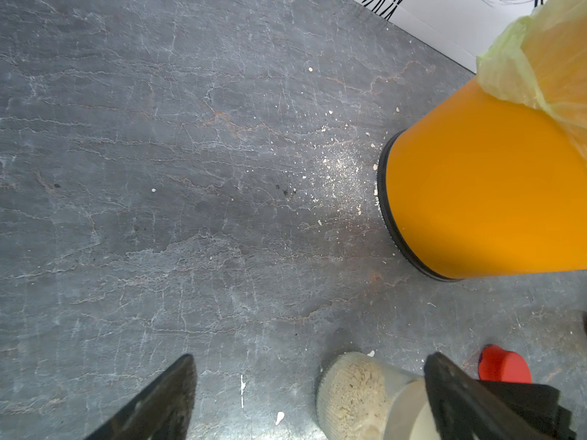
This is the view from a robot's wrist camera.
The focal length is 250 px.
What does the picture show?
A grey, crumb-strewn floor with an orange bin lined with a pale yellow bag, a clear container of beige crumbs, a red object, and dark gripper fingers at the bottom edge.
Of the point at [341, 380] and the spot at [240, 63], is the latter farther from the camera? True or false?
true
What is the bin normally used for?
It is normally used for holding rubbish until it is thrown out.
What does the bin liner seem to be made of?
It seems to be made of thin plastic.
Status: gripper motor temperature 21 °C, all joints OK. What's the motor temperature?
21 °C
